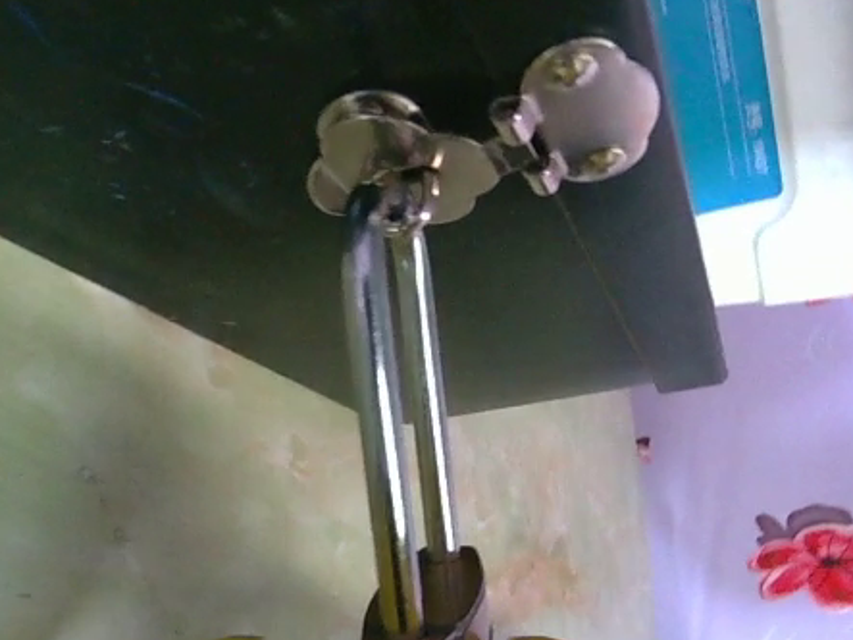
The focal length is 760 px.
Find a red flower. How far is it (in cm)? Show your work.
Location: (832, 560)
Endpoints: (832, 606), (837, 525)
Size in the image = sqrt((837 - 832)^2 + (606 - 525)^2) = 81 px
Real size: about 6.6 cm
Distance from the camera = focal length * real size / size in the image = 760 * 6.6 / 81 = 61.9 cm
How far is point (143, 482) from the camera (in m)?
0.120
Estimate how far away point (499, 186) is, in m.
0.086
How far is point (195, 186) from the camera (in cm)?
8.8
